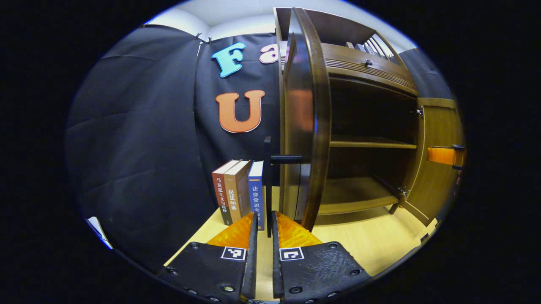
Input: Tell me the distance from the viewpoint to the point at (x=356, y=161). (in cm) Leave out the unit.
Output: 61.8
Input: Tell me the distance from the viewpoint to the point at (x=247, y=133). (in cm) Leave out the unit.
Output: 80.5
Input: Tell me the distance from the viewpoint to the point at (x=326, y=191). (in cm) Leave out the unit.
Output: 54.8
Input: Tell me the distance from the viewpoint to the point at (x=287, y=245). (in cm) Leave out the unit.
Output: 6.9
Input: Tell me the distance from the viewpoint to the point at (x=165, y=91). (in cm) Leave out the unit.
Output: 46.9
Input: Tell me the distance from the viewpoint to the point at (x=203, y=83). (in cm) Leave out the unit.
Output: 67.4
